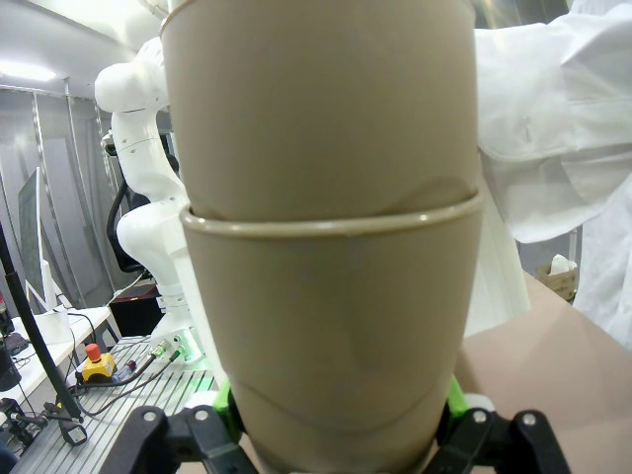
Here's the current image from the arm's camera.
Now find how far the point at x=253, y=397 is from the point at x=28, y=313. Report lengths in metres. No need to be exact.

0.59 metres

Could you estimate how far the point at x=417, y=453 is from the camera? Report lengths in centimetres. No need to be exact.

9 centimetres

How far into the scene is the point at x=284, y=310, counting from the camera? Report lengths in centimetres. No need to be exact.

7 centimetres

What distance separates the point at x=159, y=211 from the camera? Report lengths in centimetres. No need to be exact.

71 centimetres

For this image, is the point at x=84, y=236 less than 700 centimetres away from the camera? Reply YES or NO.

YES

